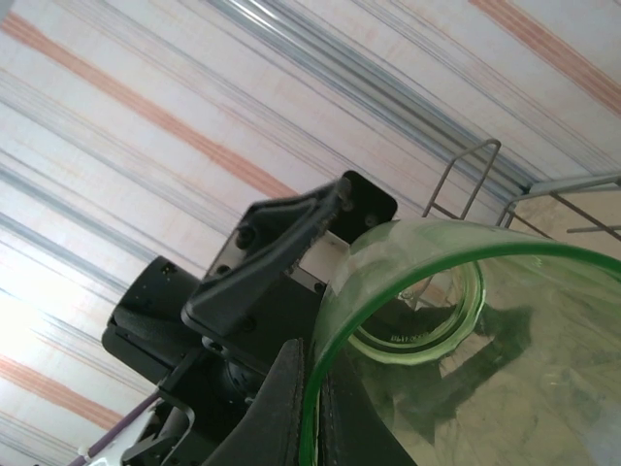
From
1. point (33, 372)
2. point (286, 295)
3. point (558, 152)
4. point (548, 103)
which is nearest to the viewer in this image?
point (286, 295)

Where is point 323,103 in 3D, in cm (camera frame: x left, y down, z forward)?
(-2.8, -23.4, 70.3)

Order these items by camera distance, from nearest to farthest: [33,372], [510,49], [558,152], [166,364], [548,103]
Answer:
[166,364]
[510,49]
[548,103]
[558,152]
[33,372]

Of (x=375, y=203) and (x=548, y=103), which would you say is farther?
(x=548, y=103)

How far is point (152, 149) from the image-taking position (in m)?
0.681

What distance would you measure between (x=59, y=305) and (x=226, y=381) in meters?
0.586

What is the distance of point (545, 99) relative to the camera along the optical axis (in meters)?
0.495

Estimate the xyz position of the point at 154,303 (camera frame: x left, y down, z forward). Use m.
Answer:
(0.101, 0.048, 0.250)

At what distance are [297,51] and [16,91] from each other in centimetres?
49.2

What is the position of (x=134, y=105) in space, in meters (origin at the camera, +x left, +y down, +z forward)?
(0.308, -0.222, 0.674)

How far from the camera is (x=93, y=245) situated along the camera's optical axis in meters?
0.680

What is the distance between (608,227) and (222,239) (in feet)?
1.892

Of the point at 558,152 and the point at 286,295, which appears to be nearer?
the point at 286,295

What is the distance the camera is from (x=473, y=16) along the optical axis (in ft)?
1.436

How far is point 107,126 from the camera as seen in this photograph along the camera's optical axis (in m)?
0.671

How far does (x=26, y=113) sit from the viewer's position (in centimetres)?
65.6

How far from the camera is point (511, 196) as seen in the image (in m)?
0.725

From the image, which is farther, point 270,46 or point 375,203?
point 270,46

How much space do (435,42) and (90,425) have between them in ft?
2.824

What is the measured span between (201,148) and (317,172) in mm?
216

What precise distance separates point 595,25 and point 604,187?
0.837 ft

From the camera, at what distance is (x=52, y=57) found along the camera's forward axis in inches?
25.83

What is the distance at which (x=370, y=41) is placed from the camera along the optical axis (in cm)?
60.1
